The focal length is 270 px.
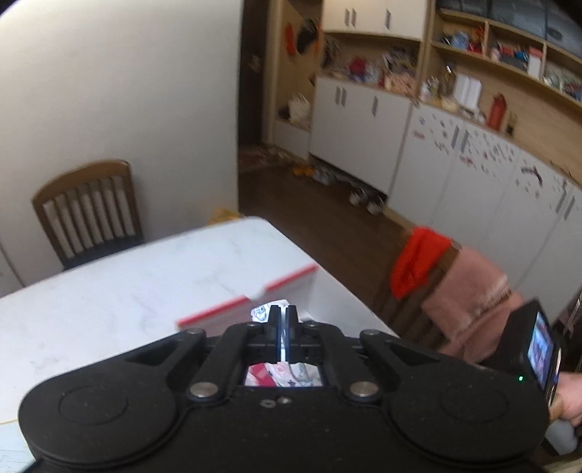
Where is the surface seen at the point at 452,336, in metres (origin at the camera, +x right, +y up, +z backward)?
(0.411, -0.217, -0.559)

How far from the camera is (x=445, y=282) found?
56.7cm

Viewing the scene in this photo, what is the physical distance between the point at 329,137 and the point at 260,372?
2.34 metres

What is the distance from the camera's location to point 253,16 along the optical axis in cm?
205.4

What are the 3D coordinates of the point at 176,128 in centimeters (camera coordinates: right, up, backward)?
(-47.1, 51.0, -100.2)

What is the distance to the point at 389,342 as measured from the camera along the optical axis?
88mm

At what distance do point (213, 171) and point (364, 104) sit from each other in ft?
4.46

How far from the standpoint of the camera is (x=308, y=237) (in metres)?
1.82

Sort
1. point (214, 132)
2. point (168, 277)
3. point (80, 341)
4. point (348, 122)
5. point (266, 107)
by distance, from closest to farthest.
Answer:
point (80, 341), point (168, 277), point (214, 132), point (348, 122), point (266, 107)

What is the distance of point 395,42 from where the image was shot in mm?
1516

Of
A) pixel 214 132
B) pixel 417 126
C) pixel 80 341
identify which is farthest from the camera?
pixel 417 126

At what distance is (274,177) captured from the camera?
251.2 cm

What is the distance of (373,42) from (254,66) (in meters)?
1.30

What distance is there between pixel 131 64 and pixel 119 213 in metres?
0.61

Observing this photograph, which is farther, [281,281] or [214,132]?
[214,132]

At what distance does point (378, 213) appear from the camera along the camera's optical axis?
2.11m

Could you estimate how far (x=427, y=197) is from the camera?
1.68 meters

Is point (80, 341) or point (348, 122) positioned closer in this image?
point (80, 341)

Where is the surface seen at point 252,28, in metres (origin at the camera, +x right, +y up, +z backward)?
(-0.364, 2.305, -2.139)

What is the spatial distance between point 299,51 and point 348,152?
4.341ft

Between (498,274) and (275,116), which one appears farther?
(275,116)

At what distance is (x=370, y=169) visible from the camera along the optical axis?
2040 mm

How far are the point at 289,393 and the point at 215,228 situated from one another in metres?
0.55
